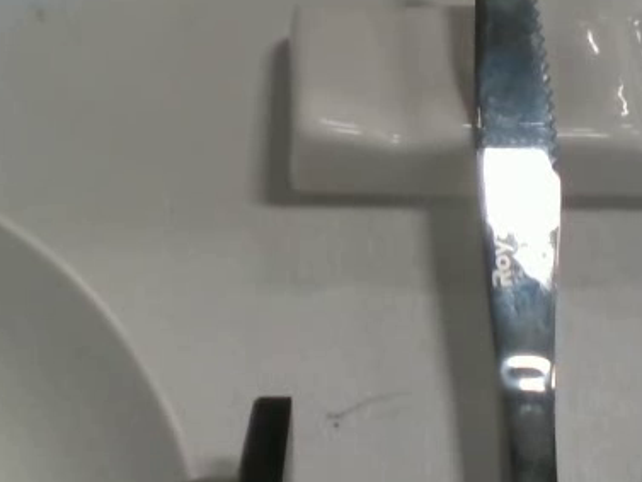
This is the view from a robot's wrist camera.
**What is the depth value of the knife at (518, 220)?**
0.218 m

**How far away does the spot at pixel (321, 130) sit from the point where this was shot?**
0.221 m

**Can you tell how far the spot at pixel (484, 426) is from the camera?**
0.218 m

